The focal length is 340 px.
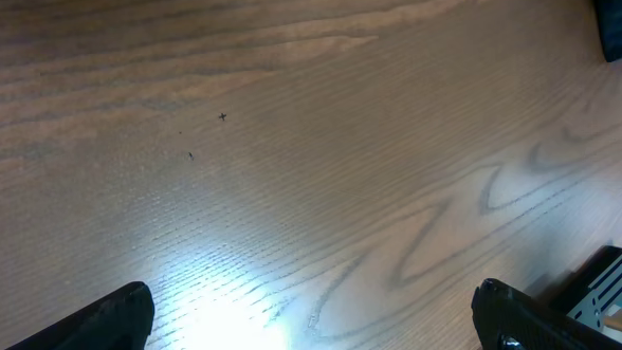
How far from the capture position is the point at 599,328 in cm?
45.2

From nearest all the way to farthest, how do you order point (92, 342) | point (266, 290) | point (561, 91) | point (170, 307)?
point (92, 342), point (170, 307), point (266, 290), point (561, 91)

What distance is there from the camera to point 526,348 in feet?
0.237

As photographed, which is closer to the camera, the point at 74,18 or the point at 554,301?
the point at 74,18

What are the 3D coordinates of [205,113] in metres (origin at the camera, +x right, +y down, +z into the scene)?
(-0.080, -0.047, 0.262)

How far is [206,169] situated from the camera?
26.5 cm

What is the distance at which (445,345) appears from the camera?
378mm

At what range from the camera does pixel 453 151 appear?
0.366 meters

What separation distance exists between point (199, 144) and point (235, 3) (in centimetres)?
11.3

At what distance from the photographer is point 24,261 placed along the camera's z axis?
0.221m

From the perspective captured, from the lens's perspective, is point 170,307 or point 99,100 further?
point 170,307

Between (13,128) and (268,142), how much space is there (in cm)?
16.7

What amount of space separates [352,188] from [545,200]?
28.8 centimetres

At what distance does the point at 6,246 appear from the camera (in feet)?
0.713

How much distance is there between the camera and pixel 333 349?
12.56 inches

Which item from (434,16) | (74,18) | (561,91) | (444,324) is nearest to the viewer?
(74,18)

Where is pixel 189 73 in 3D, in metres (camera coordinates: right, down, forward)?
(-0.090, -0.076, 0.256)

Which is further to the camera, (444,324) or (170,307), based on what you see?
(444,324)

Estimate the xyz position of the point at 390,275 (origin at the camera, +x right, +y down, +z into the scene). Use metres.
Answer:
(0.080, 0.100, 0.341)

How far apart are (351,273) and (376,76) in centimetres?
18.6

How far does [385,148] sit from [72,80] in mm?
255

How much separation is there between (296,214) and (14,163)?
197mm

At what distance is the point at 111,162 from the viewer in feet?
0.782
